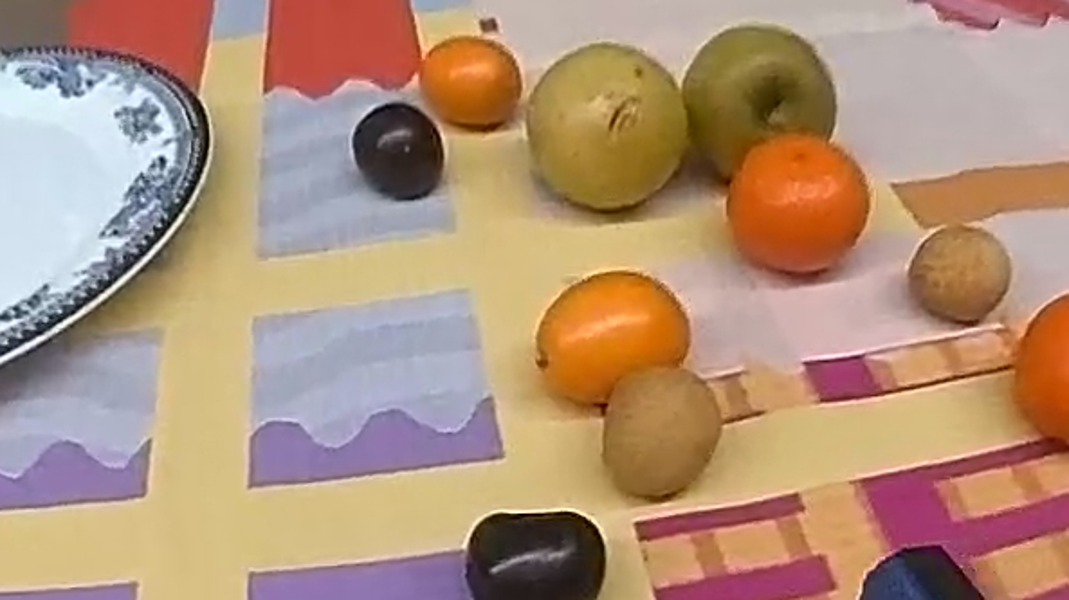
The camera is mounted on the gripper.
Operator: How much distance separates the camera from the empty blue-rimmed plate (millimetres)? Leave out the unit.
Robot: 338
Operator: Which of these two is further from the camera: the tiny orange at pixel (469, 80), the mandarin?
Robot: tiny orange
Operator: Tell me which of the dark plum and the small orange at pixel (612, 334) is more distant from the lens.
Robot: small orange
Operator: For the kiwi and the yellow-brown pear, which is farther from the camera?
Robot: yellow-brown pear
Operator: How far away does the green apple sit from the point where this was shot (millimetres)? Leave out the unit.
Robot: 315
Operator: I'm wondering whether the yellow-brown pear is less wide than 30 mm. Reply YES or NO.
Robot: NO
